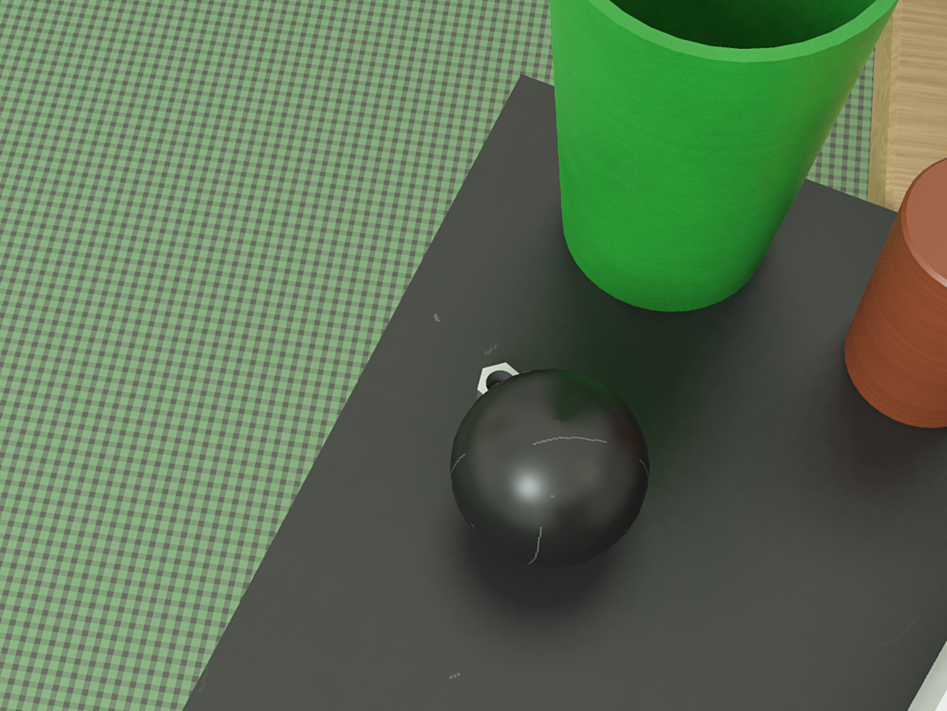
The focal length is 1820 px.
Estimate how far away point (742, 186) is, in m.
0.378
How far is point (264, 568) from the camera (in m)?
0.402
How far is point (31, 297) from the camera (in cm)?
112.7
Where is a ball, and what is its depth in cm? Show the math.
Pixel: (549, 468)
Opposite edges: (451, 455), (648, 481)
Apparent size = sqrt((648 - 451)**2 + (481 - 455)**2) = 199 px
Physical size ~ 4.2 cm
Distance from the camera = focal length * physical size / apparent size = 1820 * 4.2 / 199 = 38.4 cm
